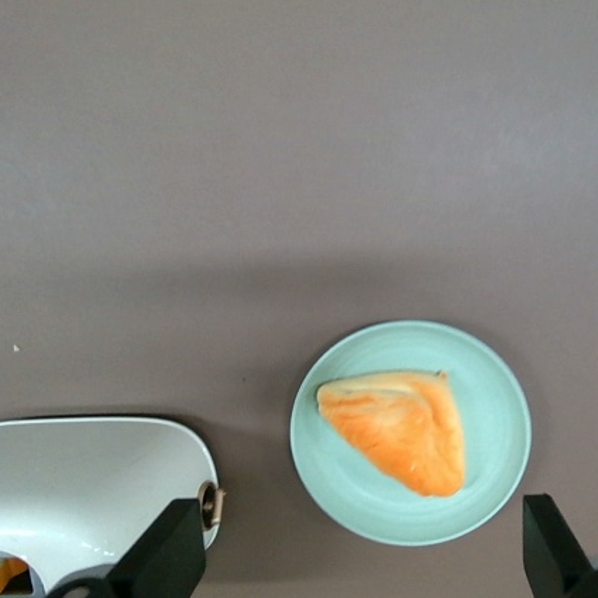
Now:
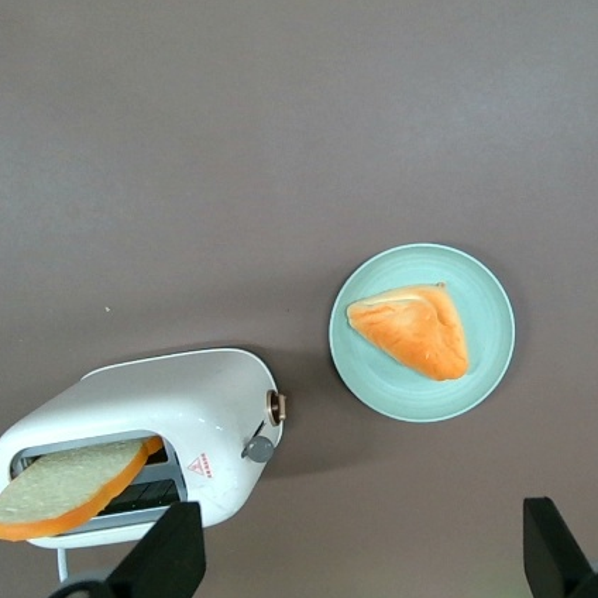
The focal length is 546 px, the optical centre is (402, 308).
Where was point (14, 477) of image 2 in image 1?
out of view
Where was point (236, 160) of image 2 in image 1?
[200, 183]
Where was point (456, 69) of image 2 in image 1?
[496, 104]
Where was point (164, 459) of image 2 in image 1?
[28, 589]
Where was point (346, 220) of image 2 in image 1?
[331, 277]
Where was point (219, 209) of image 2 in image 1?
[171, 242]
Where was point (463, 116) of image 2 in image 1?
[498, 164]
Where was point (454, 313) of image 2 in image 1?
[455, 415]
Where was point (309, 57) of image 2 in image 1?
[310, 64]
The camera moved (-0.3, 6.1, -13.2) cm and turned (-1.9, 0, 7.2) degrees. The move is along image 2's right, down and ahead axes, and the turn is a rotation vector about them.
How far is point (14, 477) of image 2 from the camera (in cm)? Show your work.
In image 1: out of view, so can't triangulate
Estimated depth ≈ 47.6 cm
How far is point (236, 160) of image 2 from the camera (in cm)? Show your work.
In image 1: (200, 183)
Lens distortion: small
With the camera's turn undone = (200, 183) rotated by (1.9, 0, -7.2) degrees = (183, 190)
Shift in x = 183 - 236 = -53 px
Pixels from centre = 183 - 402 = -219 px
Depth = (focal length × move right - pixels from centre × move ahead) / shift = (546 × (-0.3) - (-219) × (-13.2)) / (-53) = (-163.8 - 2890.8) / (-53) = -3054.6 / (-53) = 57.6 cm
